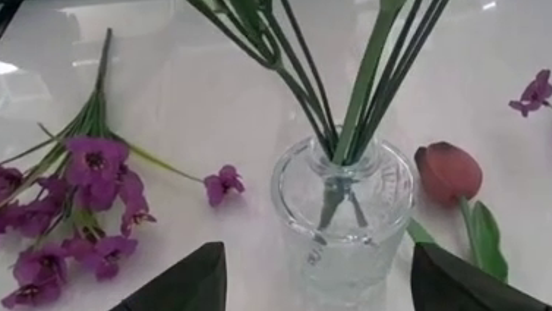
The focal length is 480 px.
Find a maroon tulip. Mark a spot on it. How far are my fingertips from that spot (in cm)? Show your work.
Where the fingertips would meet: pixel (323, 265), depth ≈ 10.9 cm
Maroon tulip: pixel (451, 172), depth ≈ 29.7 cm
Forward = object depth - fingertip depth = 29.7 - 10.9 = 18.8 cm
Right of the fingertips ≈ 9.9 cm
Down from the fingertips ≈ -2.6 cm
Straight-line distance = √(forward² + right² + down²) = √(18.8² + 9.9² + (-2.6)²) = 21.4 cm
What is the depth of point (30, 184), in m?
0.30
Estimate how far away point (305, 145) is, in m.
0.23
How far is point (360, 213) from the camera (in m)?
0.21
